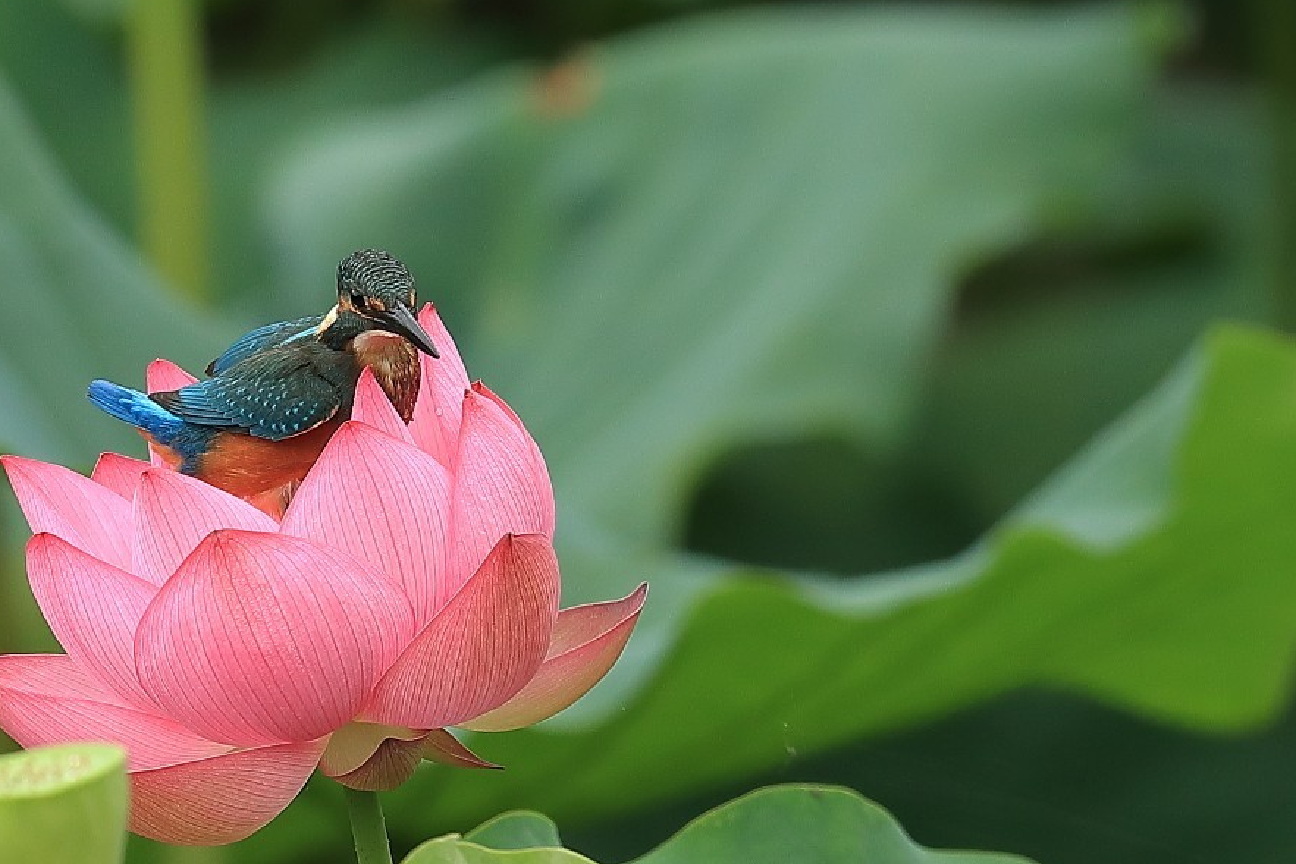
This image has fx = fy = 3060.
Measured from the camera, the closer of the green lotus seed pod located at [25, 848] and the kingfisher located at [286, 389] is the green lotus seed pod.
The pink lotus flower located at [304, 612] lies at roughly 73 cm from the camera.
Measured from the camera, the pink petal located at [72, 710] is 76 cm away.
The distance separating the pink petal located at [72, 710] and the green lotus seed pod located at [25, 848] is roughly 9 cm.
